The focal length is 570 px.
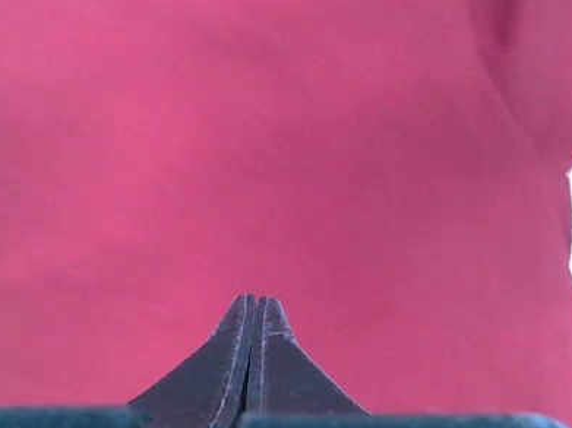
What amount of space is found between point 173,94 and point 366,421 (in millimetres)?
216

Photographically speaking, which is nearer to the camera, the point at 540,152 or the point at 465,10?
the point at 465,10

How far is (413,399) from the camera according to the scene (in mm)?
287

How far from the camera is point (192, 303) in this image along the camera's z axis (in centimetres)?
25.0

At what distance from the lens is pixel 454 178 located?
0.887 feet

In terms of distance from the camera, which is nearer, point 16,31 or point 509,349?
point 16,31

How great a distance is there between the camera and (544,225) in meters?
0.288

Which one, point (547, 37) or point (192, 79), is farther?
point (547, 37)

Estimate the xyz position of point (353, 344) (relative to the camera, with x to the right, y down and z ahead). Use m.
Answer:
(0.032, 0.062, 0.272)

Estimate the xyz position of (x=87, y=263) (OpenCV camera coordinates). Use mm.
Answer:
(-83, 21, 236)

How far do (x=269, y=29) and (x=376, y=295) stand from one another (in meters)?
0.129

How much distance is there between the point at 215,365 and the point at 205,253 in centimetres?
15.4

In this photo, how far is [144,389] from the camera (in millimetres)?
251

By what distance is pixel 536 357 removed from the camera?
0.986 ft

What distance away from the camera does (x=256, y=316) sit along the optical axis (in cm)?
12.5

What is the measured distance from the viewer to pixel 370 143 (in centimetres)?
25.7

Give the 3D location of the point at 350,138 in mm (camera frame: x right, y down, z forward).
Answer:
(28, -33, 255)

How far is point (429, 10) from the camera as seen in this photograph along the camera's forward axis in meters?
0.254

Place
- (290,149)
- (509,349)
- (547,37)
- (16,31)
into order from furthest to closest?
(509,349), (547,37), (290,149), (16,31)

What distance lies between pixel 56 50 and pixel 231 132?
7.4cm

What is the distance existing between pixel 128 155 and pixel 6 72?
0.054 m

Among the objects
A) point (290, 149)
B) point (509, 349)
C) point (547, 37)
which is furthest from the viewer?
point (509, 349)

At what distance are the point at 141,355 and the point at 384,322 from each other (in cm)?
11.4
